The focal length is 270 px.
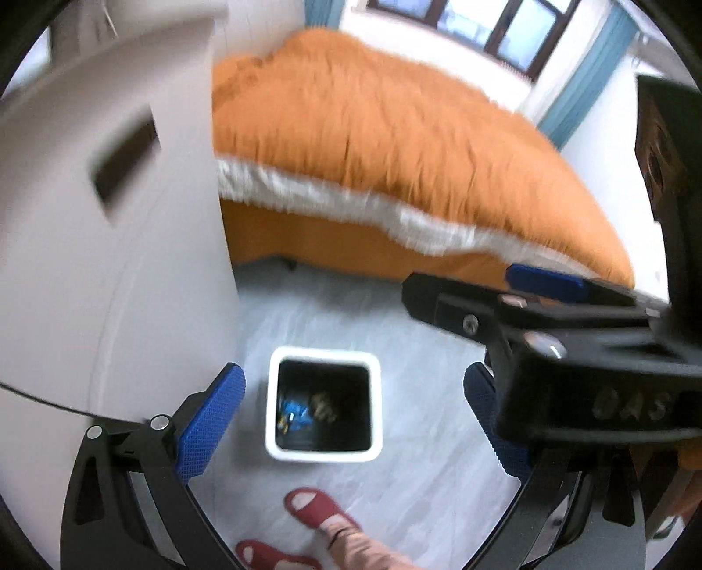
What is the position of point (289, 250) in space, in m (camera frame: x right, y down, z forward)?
(-0.172, -0.122, 0.724)

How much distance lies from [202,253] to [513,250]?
2.434ft

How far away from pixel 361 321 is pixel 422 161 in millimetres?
538

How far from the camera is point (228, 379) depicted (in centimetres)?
9.4

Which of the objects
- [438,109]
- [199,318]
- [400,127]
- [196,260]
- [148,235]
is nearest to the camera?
[148,235]

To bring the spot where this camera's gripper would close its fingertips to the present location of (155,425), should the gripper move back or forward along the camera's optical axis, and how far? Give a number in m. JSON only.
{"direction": "back", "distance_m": 0.069}

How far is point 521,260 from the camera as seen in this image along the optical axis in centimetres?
69.3

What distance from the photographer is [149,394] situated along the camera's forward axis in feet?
0.62

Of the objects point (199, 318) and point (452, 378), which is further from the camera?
point (452, 378)

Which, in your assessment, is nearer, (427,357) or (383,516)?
(383,516)

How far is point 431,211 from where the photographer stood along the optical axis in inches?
21.76

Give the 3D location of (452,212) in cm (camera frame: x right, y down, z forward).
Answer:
(22.9, -18.5, 56.1)

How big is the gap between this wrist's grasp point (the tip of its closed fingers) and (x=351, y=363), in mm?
397

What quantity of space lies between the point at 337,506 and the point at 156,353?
659 mm

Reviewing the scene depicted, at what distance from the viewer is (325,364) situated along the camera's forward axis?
52.7 cm

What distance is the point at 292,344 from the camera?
0.79m

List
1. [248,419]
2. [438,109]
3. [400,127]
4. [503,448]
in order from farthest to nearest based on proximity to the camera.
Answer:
[438,109] → [248,419] → [400,127] → [503,448]

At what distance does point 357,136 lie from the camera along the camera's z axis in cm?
50.5

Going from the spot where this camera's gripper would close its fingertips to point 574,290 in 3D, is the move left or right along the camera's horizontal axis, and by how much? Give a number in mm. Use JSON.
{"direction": "right", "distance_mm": 129}

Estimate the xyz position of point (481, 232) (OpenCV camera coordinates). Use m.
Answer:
(0.324, -0.155, 0.607)

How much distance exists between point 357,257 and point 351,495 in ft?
2.26

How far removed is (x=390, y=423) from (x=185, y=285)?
2.264 feet

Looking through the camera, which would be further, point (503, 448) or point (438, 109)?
point (438, 109)

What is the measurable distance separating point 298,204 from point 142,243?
0.41 meters

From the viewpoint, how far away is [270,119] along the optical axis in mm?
465

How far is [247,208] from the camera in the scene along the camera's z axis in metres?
0.57

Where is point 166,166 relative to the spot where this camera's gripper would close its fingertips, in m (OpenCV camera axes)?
(-0.165, -0.149, 0.048)
